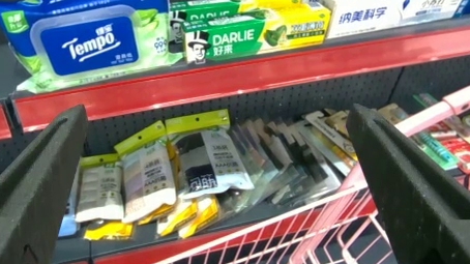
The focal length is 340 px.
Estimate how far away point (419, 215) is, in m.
0.088
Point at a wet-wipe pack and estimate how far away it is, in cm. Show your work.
Pixel: (85, 31)
Opposite edges: (12, 45), (167, 15)
Span in pixels = √((167 - 12)² + (45 - 15)²) = 158 px
Real span ≈ 17.2 cm
Depth = focal length · real span / span in pixels = 340 · 17.2 / 158 = 37.0 cm
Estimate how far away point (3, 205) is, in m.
0.086
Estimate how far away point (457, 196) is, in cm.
8.4
